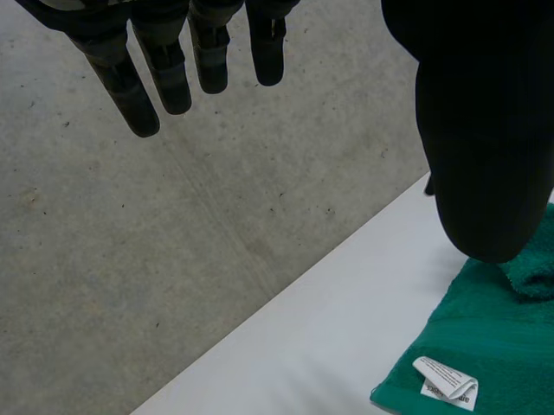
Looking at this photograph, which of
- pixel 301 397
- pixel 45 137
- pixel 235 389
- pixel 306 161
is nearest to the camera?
pixel 301 397

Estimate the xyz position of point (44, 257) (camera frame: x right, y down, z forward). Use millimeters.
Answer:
(-396, 80, 572)

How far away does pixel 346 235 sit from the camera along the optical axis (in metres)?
0.767

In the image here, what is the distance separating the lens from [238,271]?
68.2cm

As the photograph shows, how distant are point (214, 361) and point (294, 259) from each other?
25.4cm

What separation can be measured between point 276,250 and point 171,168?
0.873ft

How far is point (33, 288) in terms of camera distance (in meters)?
0.564

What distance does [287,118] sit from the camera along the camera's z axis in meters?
0.734

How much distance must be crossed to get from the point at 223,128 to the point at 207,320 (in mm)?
381

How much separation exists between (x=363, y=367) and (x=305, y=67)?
0.624 m

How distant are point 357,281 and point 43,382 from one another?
548mm

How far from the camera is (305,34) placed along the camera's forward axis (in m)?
0.757

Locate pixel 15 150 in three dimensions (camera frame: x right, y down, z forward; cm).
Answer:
(-44.1, -10.0, 56.6)

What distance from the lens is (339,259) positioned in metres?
0.677

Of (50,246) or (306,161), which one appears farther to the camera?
(306,161)

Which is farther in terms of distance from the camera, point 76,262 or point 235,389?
point 76,262

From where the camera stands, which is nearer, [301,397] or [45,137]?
[301,397]

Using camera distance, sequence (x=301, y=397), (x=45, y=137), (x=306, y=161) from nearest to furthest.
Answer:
(x=301, y=397) → (x=45, y=137) → (x=306, y=161)

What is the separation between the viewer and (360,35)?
0.804 m

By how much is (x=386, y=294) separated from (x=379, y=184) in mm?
391

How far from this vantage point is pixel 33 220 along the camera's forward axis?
0.569 m

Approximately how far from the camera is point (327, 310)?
52.4 centimetres

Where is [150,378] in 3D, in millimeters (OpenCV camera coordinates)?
(-233, 307, 615)
